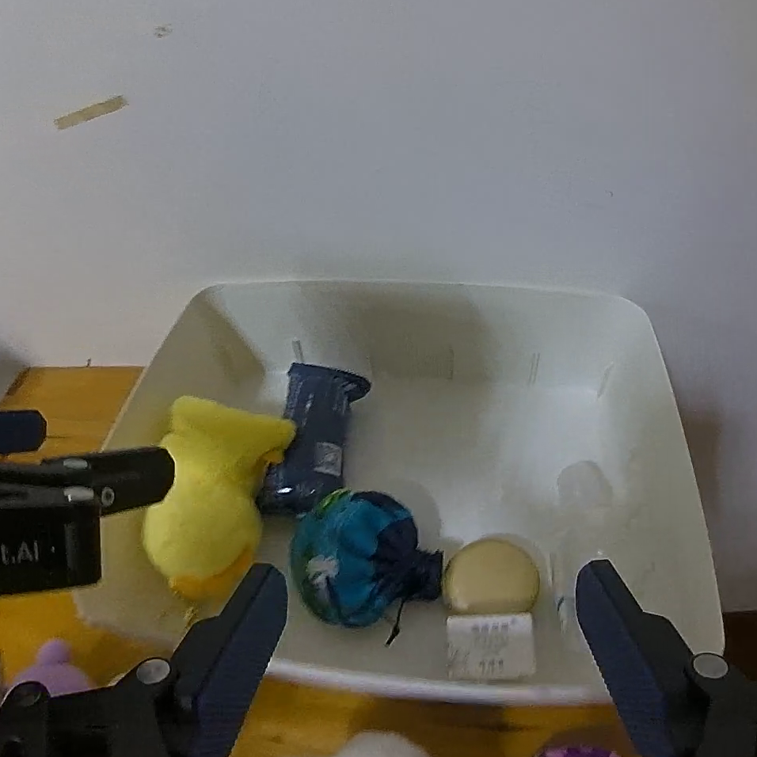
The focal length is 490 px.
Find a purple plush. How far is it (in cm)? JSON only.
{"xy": [55, 672], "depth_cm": 18.8}
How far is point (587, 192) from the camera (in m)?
0.24
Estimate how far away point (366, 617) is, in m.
0.24
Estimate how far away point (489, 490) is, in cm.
29.5
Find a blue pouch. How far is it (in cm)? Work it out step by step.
Location: (358, 558)
Edge pixels: (338, 491), (385, 611)
Span in pixels = sqrt((385 - 338)**2 + (611 - 491)**2) = 129 px
Physical span ~ 7.1 cm
Depth = focal length * physical span / span in pixels = 490 * 7.1 / 129 = 27.0 cm
